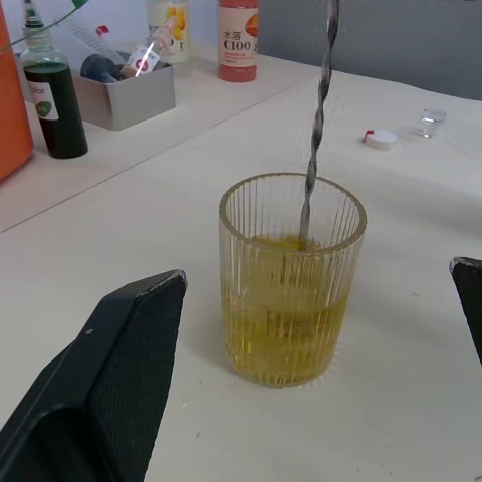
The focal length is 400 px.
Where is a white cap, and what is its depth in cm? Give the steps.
Location: (378, 140)
Edge pixels: (365, 136), (395, 142)
Apparent span = √((395 - 365)² + (142 - 136)²) = 31 px
True span ≈ 3.6 cm
Depth = focal length · true span / apparent span = 400 · 3.6 / 31 = 46.5 cm
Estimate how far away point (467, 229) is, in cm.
34.2
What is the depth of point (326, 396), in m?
0.21
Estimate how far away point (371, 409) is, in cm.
20.4
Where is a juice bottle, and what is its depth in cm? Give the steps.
Location: (237, 14)
Edge pixels: (218, 41), (256, 41)
Apparent span = 256 - 218 = 38 px
True span ≈ 5.8 cm
Depth = focal length · true span / apparent span = 400 · 5.8 / 38 = 61.1 cm
